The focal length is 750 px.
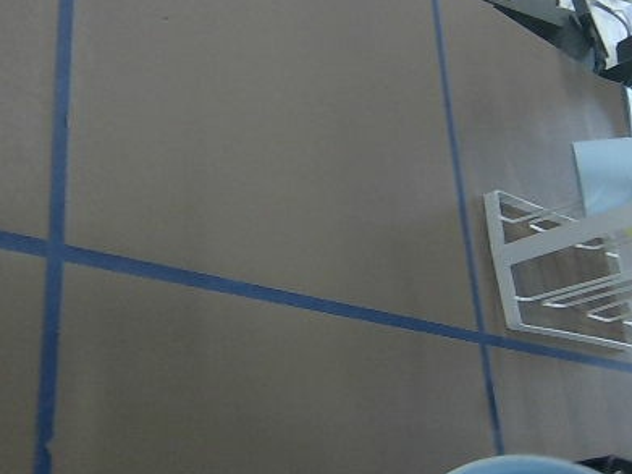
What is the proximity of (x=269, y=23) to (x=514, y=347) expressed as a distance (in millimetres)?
358

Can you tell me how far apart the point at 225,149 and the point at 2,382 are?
0.224 metres

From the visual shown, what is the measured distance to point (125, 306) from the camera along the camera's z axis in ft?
1.398

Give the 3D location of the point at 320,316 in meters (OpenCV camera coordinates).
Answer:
(0.003, 0.056, 0.536)

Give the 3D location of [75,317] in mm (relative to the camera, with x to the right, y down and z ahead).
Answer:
(-131, 44, 402)

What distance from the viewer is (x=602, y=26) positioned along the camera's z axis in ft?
4.549

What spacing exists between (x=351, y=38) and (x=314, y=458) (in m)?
0.363

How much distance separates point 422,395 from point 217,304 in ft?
0.650

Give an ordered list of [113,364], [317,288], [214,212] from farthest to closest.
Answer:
1. [317,288]
2. [214,212]
3. [113,364]

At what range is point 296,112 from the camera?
584 mm

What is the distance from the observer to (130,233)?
44.3cm

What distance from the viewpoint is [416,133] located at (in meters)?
0.691

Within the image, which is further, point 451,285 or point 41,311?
point 451,285

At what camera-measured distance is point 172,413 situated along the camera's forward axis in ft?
1.403

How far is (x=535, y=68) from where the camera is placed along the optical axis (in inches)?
35.85

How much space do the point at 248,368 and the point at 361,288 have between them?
132mm

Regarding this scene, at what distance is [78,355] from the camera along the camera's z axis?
39.7 cm

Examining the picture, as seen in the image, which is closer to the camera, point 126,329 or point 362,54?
point 126,329

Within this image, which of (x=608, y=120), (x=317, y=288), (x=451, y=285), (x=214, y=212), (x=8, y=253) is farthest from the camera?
(x=608, y=120)

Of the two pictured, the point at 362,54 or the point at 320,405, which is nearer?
the point at 320,405

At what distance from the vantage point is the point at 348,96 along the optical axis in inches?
25.01

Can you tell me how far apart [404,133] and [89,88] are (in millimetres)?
314

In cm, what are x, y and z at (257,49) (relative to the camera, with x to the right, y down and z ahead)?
(-4.5, -14.4, 57.3)
